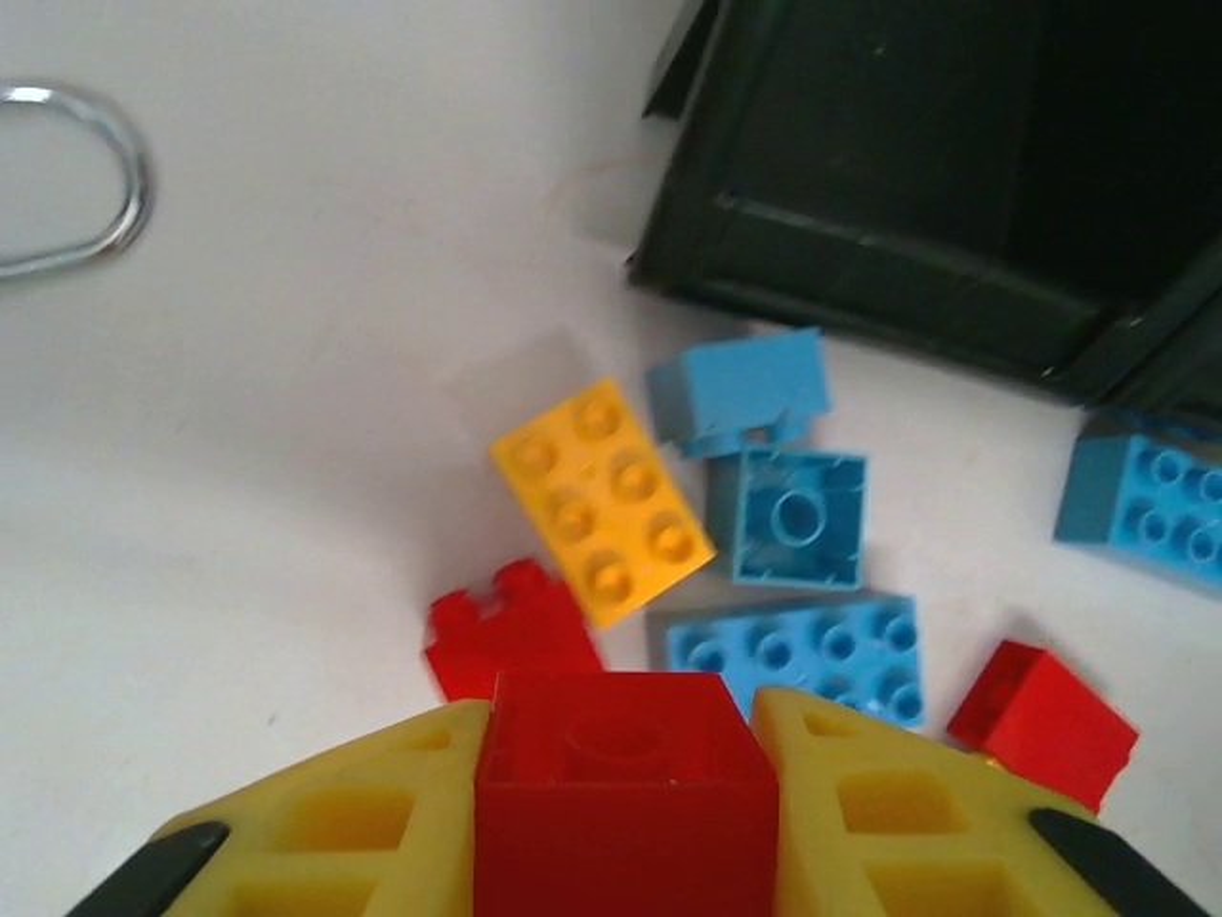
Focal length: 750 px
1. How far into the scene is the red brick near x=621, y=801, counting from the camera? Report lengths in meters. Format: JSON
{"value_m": 0.066}
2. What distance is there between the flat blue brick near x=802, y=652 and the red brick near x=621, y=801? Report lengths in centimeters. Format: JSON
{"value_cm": 11.7}
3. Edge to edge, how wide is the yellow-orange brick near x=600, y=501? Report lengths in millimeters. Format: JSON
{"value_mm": 31}
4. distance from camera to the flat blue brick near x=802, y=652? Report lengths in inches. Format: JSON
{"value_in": 6.8}
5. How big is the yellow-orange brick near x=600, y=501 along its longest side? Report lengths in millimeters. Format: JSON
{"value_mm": 48}
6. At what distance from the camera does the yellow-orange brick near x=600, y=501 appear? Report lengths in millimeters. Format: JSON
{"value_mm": 165}
